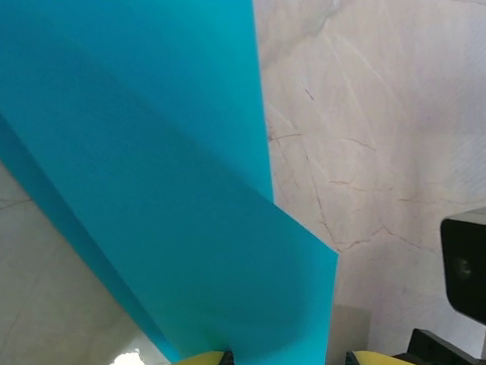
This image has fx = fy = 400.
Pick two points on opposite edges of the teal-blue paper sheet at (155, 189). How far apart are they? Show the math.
Physical size: about 6.1 cm
Opposite edges: (80, 253), (261, 101)
Apparent size = sqrt((261 - 80)^2 + (253 - 101)^2) = 236 px
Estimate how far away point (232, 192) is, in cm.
10.5
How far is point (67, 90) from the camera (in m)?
0.08
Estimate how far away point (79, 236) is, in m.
0.08
